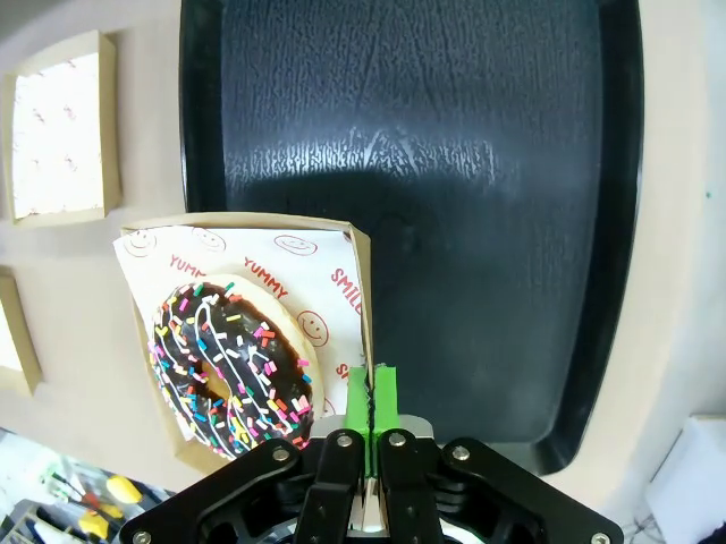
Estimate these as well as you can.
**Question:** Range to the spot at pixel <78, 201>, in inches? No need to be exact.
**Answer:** About 11 in.

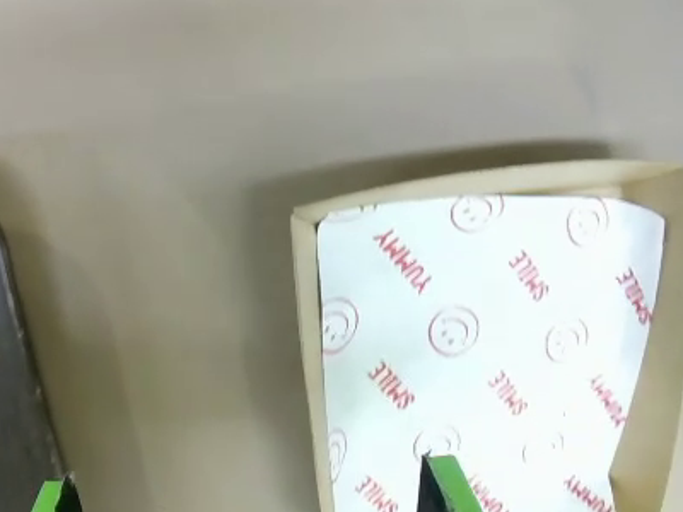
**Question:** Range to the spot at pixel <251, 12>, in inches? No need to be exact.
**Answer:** About 7 in.

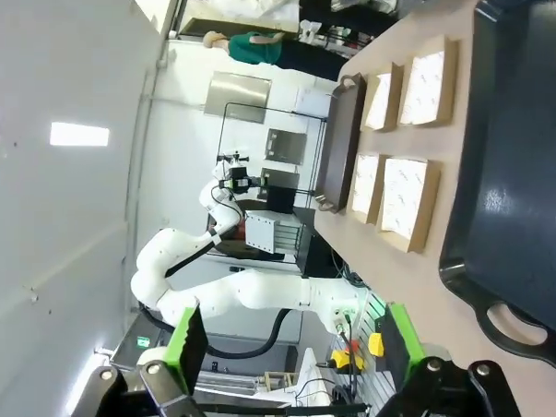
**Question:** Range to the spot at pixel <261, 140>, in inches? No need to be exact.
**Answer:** About 182 in.

